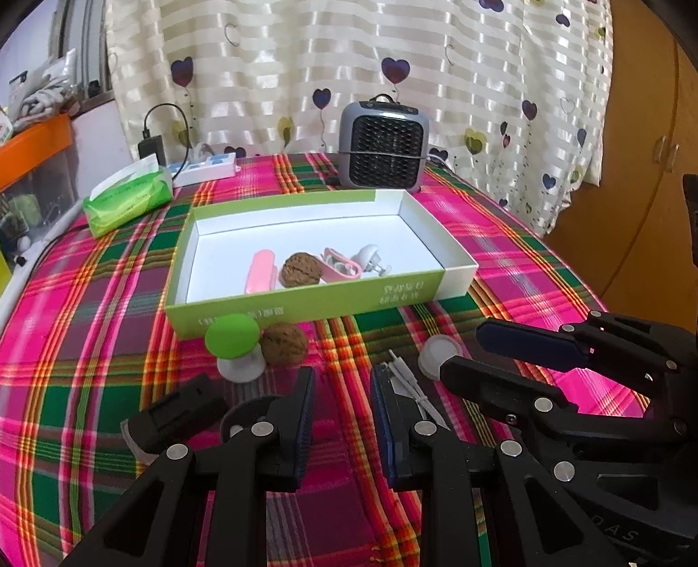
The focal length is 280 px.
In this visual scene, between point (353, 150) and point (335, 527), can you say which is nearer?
point (335, 527)

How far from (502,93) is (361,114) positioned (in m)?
0.537

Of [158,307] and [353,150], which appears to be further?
[353,150]

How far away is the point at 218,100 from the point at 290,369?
1.670 feet

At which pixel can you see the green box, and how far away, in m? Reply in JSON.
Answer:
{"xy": [296, 306], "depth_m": 0.186}

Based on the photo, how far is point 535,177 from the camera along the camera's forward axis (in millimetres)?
711

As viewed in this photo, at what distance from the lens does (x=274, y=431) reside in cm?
7.2

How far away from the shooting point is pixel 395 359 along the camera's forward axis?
183 mm

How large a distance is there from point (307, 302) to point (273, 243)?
11.0 cm

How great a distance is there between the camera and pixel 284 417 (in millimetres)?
81

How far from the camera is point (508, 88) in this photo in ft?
1.716

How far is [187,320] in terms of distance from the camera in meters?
0.164

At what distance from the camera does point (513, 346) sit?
0.119 meters

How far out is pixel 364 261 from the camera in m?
0.233

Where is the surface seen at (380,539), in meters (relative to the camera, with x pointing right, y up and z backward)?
(0.017, -0.126, -0.097)

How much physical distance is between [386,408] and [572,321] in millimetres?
269

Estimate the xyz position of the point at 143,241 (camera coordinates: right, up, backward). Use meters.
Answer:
(-0.239, 0.054, -0.266)

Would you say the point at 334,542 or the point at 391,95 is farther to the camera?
the point at 391,95
